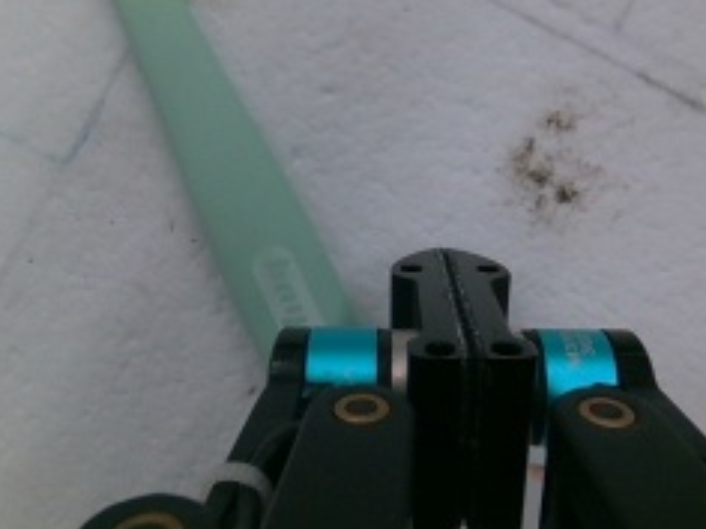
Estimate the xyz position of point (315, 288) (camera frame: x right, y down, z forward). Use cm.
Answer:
(-0.6, 0.4, 11.6)

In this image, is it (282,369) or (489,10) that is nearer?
(282,369)

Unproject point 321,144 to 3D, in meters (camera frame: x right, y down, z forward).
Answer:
(-0.006, -0.022, 0.119)

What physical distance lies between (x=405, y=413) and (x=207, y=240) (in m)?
0.063

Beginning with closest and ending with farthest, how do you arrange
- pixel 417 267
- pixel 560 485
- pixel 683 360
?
pixel 560 485 → pixel 417 267 → pixel 683 360

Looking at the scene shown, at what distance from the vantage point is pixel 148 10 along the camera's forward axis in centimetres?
12.1

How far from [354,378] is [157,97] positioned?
73mm

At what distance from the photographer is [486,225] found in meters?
0.117

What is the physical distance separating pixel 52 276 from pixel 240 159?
0.040 meters

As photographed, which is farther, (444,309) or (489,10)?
(489,10)

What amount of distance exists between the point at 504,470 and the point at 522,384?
0.011 m

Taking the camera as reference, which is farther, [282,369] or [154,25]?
[154,25]

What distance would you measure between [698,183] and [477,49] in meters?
0.048

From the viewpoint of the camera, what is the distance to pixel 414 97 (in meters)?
0.119

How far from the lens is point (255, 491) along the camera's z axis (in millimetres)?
63

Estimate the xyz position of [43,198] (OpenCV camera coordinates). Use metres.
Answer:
(-0.056, -0.012, 0.119)

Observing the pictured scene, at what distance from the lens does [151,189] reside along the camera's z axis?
4.68 inches

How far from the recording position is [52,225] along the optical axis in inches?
4.68

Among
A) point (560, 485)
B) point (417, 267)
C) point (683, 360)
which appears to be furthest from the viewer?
point (683, 360)

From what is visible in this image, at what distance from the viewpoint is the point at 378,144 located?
11.9cm

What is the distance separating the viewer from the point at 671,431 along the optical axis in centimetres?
6.2

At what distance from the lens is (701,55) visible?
11.9 centimetres
